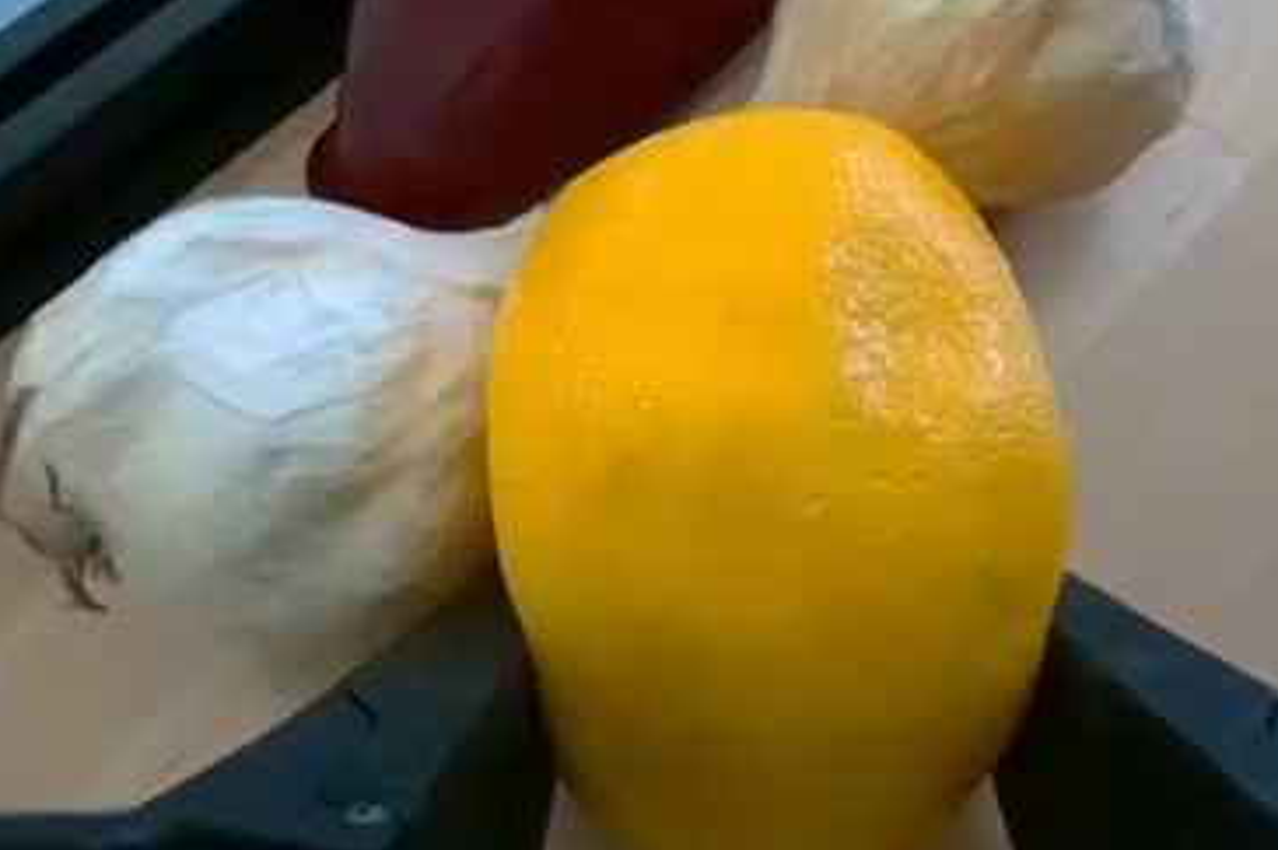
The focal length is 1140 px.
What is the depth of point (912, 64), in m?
0.111
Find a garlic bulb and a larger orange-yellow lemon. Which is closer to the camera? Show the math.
Garlic bulb: pixel (985, 5), depth ≈ 10.8 cm
Larger orange-yellow lemon: pixel (782, 505), depth ≈ 7.8 cm
Compare the depths: 7.8 < 10.8
Closer to the camera: larger orange-yellow lemon
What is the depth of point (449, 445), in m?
0.093
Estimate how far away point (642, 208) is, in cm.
8.7
